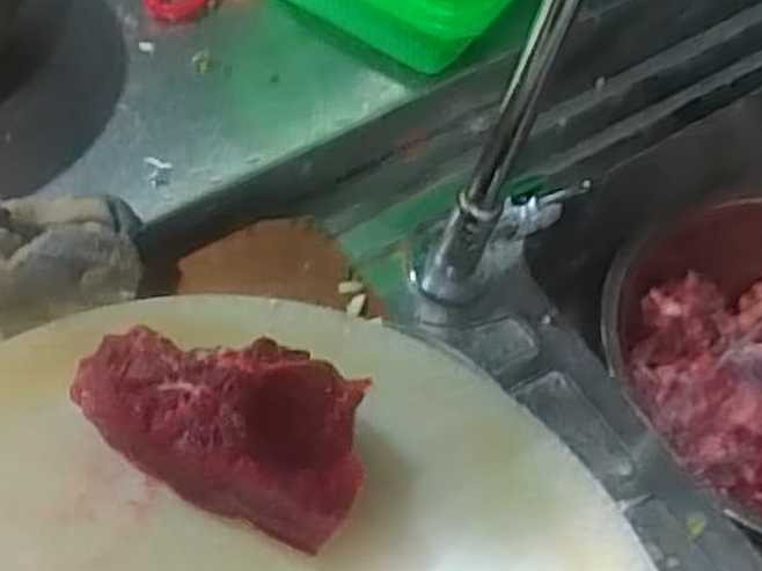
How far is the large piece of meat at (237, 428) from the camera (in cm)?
39.6
